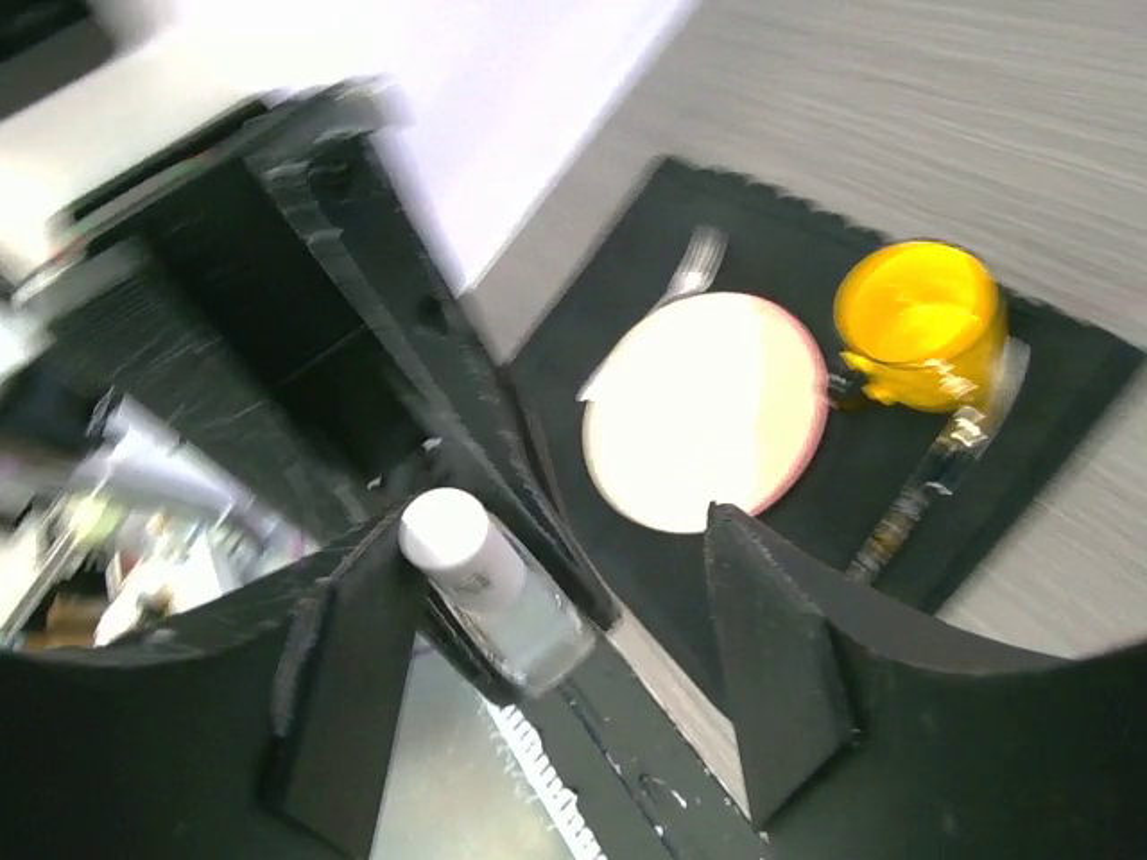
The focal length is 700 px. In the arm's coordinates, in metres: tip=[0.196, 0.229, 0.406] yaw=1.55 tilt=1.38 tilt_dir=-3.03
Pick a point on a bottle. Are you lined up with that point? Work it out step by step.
Bottle: at (531, 631)
Spot straight below the gripper: (911, 688)
Offset right in the picture: about -0.011 m
Offset up in the picture: about -0.023 m (measured parallel to the ground, though from here the point appears above the landing spot)
Picture right, in the arm's axes = (cos(yaw), sin(yaw)) = (cos(1.55), sin(1.55)) = (0.021, 1.000)
Picture up, in the arm's axes = (-sin(yaw), cos(yaw)) = (-1.000, 0.021)
Move = offset right * picture right + offset up * picture up = -0.011 * (0.021, 1.000) + (-0.023) * (-1.000, 0.021) = (0.023, -0.011) m
New position = tip + move = (0.196, 0.229) + (0.023, -0.011) = (0.219, 0.218) m
Distance to move = sqrt(0.023^2 + (-0.011)^2) = 0.025 m
Lined up (within 0.02 m)? 0.025 >= 0.02, so no
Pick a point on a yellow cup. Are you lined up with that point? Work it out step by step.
Yellow cup: at (922, 309)
Spot straight below the gripper: (911, 688)
Offset right in the picture: about 0.059 m
Offset up in the picture: about 0.249 m
Picture right, in the arm's axes = (cos(yaw), sin(yaw)) = (cos(1.55), sin(1.55)) = (0.021, 1.000)
Picture up, in the arm's axes = (-sin(yaw), cos(yaw)) = (-1.000, 0.021)
Move = offset right * picture right + offset up * picture up = 0.059 * (0.021, 1.000) + 0.249 * (-1.000, 0.021) = (-0.248, 0.064) m
New position = tip + move = (0.196, 0.229) + (-0.248, 0.064) = (-0.052, 0.293) m
Distance to move = sqrt((-0.248)^2 + 0.064^2) = 0.256 m
Lined up (within 0.02 m)? 0.256 >= 0.02, so no
